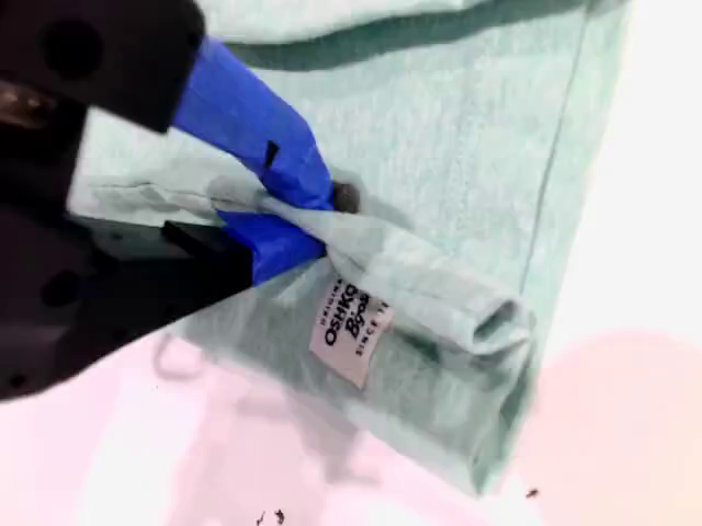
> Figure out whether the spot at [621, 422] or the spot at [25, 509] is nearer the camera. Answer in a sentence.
The spot at [621, 422] is closer.
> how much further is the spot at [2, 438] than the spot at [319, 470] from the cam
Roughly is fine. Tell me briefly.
Something like 4in.
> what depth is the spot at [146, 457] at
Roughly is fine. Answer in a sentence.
It's about 6in away.
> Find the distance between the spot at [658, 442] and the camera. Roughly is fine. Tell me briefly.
About 3in from the camera.
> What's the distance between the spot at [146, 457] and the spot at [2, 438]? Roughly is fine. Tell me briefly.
About 5in apart.
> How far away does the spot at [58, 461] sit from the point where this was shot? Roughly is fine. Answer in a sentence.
It's about 8in away.
